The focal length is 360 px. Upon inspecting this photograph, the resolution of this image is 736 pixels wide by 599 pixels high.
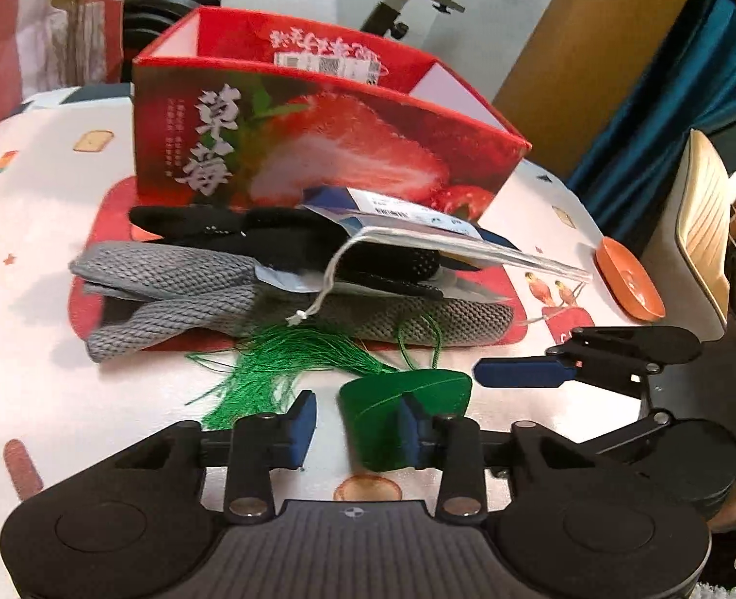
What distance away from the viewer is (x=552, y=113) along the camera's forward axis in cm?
70.6

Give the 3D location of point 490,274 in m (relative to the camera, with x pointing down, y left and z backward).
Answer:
(-0.025, -0.123, -0.349)

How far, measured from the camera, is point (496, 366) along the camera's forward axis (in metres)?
0.19

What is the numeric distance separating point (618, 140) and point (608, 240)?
0.55 metres

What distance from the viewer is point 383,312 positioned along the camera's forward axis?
0.24 meters

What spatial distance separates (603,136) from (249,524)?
1095 mm

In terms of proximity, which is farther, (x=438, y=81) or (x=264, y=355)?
(x=438, y=81)

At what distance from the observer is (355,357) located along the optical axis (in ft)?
0.75

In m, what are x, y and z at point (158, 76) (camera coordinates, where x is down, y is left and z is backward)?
(-0.138, 0.125, -0.163)

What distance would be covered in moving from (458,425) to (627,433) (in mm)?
82

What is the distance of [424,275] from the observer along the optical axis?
197mm

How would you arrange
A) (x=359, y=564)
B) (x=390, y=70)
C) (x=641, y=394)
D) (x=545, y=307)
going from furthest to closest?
1. (x=390, y=70)
2. (x=545, y=307)
3. (x=641, y=394)
4. (x=359, y=564)

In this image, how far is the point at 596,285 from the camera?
43.0 cm

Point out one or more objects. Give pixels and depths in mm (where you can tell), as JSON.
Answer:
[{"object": "worktop", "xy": [47, 385], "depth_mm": 146}, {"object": "strawberry box", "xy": [314, 146], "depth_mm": 238}, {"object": "grey mesh gloves", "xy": [178, 297]}]

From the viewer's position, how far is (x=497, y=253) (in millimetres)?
167

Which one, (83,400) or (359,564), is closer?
(359,564)

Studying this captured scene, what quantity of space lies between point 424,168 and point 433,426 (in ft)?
0.72

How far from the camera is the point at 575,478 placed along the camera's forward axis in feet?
0.20
